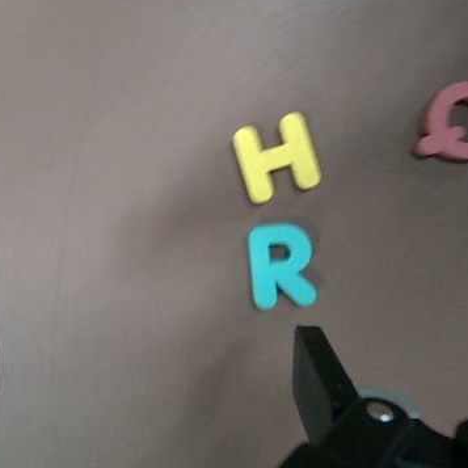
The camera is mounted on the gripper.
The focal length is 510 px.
1. Would the pink letter at 442,140 have to move leftward in the picture to reach its centre? Return JSON.
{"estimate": "yes"}
2. Using the usual image convention with the origin at the top-left corner, which has a greater row index: the pink letter at 442,140 or the blue letter at 273,274? Return JSON.
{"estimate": "the blue letter"}
3. After applying np.flipud to the image, which would appear lower, the blue letter at 273,274 or the yellow letter at 296,154? Return JSON.
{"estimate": "the yellow letter"}
4. Would pushing the yellow letter at 296,154 to the left, as seen from the camera, move it toward the pink letter at 442,140? Return JSON.
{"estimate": "no"}
